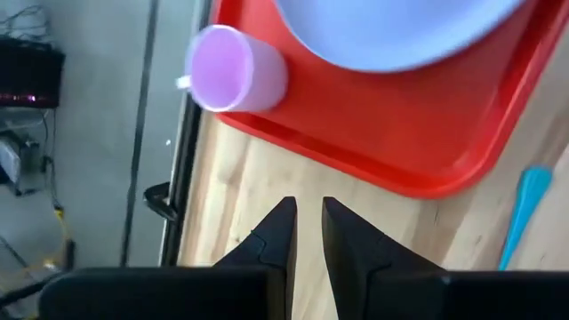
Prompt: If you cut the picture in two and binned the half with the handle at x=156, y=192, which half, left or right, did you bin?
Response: Left

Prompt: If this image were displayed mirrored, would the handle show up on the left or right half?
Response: Right

